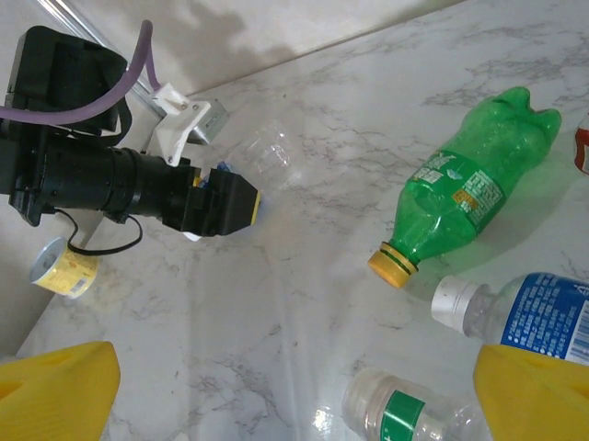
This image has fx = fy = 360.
Any idea how wide the green bottle at (x=453, y=197) is? Report lengths in mm.
58 mm
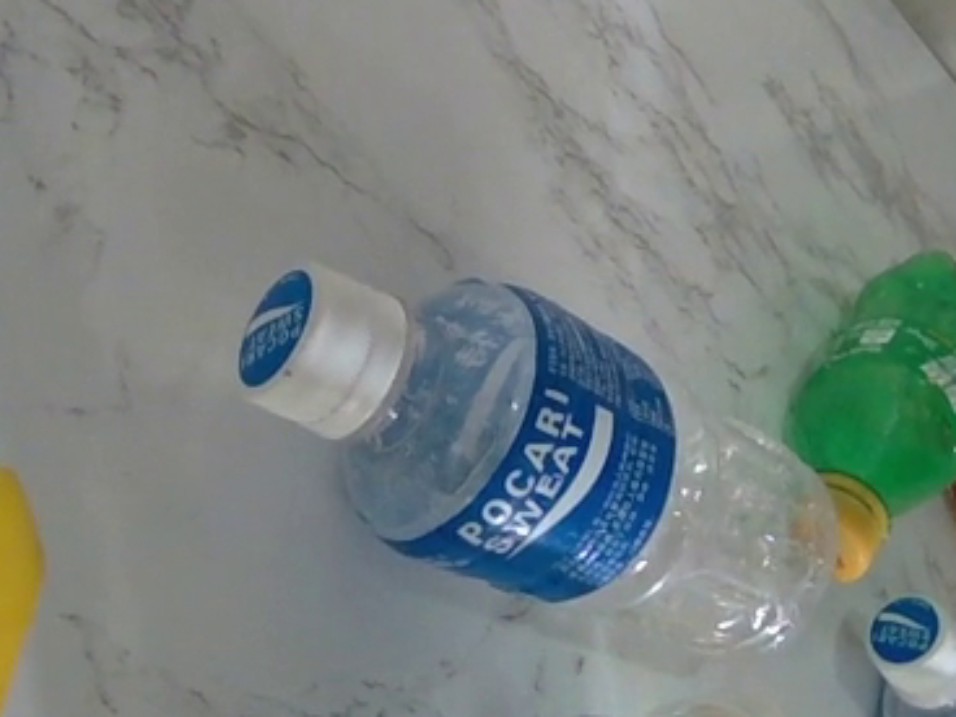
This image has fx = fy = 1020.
Any idea how wide the blue-labelled bottle at (x=523, y=458) is? Report lengths in mm.
58 mm
